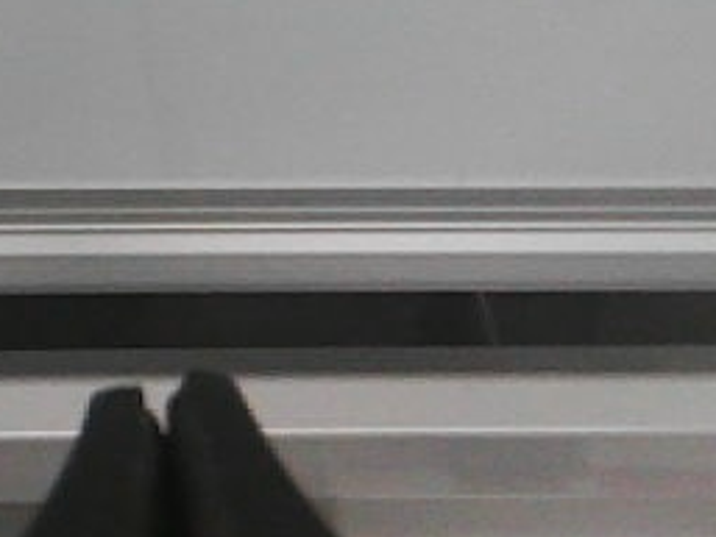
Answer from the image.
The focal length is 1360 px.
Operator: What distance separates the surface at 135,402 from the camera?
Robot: The camera is 10.9 cm from the surface at 135,402.
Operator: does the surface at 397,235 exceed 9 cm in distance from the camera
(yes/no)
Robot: yes
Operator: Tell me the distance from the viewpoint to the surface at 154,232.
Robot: Maybe 21.1 cm.
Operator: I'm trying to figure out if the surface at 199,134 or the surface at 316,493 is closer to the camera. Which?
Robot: Looks like the surface at 199,134.
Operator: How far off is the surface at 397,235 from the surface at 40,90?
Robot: ~6.3 cm
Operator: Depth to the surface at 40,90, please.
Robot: Looks like 22.0 cm.
